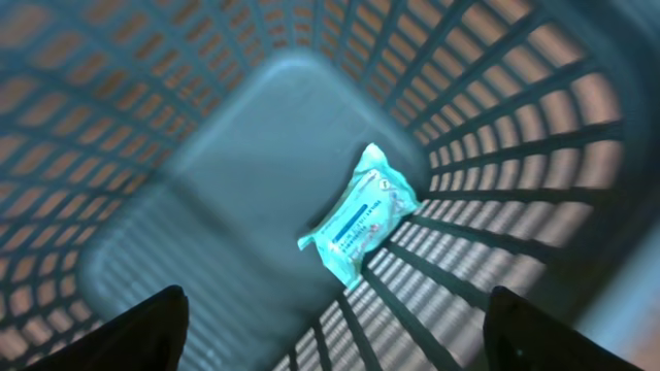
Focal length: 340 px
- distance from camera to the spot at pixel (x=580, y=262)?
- 141 mm.
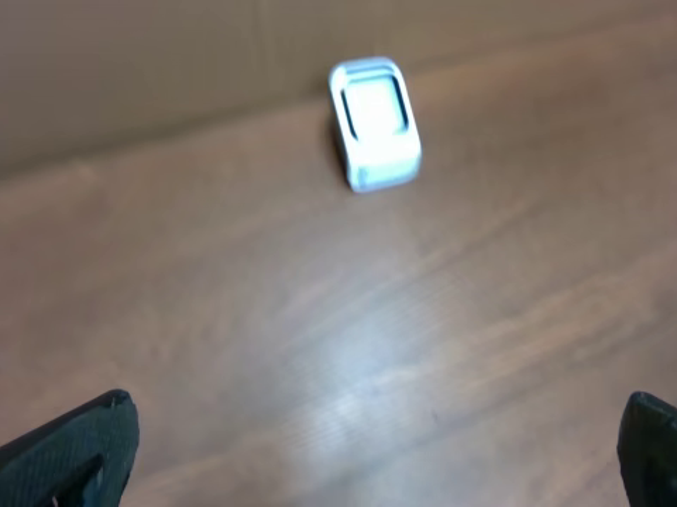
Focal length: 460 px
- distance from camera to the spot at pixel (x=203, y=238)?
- 539 mm.
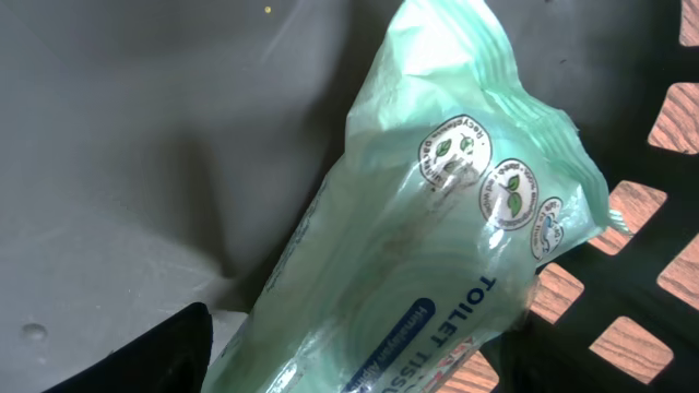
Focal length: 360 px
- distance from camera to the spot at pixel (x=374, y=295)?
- 80 mm.
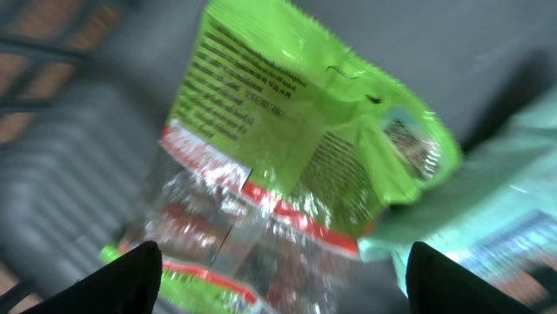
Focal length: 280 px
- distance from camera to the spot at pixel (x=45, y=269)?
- 185 mm.
